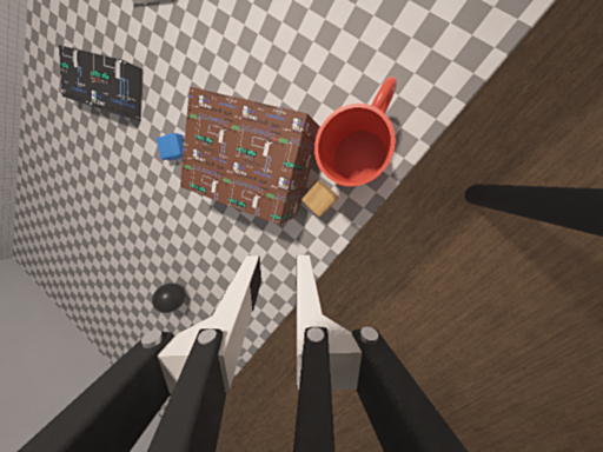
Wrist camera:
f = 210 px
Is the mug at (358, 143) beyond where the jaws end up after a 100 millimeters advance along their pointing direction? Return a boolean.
True
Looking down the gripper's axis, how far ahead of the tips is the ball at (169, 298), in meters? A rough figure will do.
0.22 meters forward.
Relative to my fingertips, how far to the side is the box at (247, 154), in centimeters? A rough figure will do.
5 centimeters left or so.
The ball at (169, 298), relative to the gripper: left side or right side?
The ball at (169, 298)? left.
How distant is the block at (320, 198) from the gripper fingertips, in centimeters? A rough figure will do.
Close to 17 centimeters.
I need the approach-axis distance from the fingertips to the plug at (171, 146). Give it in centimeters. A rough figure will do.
27 centimeters in the pointing direction.
